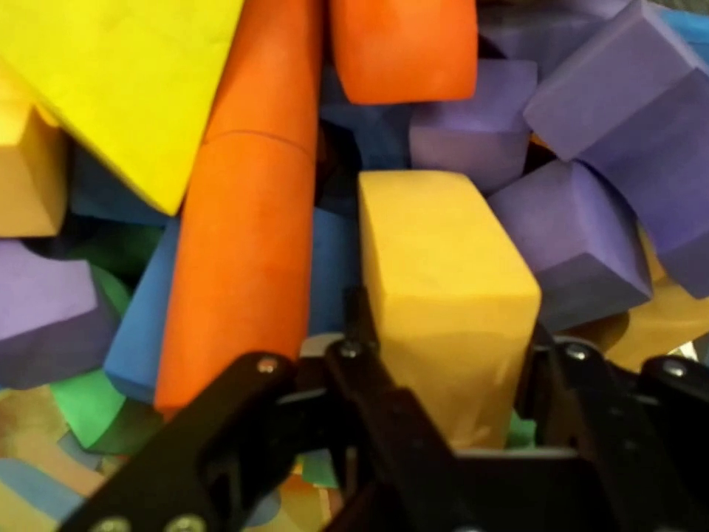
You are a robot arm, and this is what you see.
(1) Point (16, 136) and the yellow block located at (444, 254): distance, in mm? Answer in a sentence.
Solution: The yellow block located at (444, 254) lies at a distance from point (16, 136) of about 116 millimeters.
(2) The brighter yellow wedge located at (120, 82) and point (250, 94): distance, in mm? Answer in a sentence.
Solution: Point (250, 94) lies at a distance from the brighter yellow wedge located at (120, 82) of about 34 millimeters.
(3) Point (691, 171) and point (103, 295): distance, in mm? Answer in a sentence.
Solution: Point (103, 295) lies at a distance from point (691, 171) of about 187 millimeters.
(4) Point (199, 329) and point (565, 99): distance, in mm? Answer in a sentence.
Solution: Point (565, 99) lies at a distance from point (199, 329) of about 125 millimeters.
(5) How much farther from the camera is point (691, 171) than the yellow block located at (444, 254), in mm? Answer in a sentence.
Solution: Depth-wise, point (691, 171) exceeds the yellow block located at (444, 254) by 29 millimeters.
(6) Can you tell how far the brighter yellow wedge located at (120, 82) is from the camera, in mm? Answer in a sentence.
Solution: The camera sees the brighter yellow wedge located at (120, 82) at a depth of 134 millimeters.
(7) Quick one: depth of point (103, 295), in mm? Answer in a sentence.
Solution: From where the picture was taken, point (103, 295) is about 167 millimeters away.
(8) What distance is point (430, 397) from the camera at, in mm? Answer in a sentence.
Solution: The distance between the lens and point (430, 397) is 139 millimeters.
